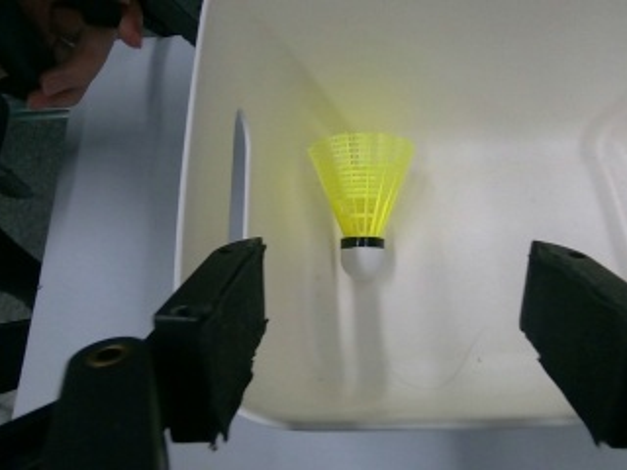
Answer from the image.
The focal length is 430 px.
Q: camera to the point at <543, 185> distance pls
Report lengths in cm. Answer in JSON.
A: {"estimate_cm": 27.6}
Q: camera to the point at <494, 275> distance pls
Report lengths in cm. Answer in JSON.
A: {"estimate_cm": 25.5}
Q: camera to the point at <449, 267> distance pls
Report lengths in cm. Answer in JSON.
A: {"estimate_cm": 26.0}
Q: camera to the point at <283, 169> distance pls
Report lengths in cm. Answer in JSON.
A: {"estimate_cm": 22.9}
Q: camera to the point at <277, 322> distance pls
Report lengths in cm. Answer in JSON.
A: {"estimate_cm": 20.1}
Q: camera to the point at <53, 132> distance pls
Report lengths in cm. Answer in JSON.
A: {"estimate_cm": 120.5}
